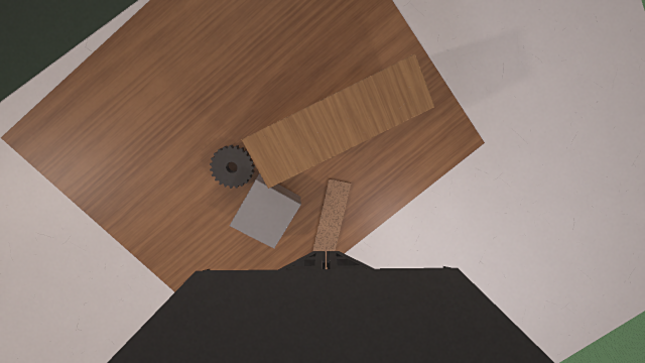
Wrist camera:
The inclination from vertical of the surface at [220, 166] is 89°.
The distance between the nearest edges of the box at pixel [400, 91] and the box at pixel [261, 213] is 1.6 cm.
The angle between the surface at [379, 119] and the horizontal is 0°.
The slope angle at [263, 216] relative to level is 0°.
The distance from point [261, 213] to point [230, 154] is 8.6 cm.
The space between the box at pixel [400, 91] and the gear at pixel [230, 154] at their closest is 1.9 cm.
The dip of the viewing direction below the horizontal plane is 76°.
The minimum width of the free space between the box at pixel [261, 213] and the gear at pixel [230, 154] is 0.6 cm.
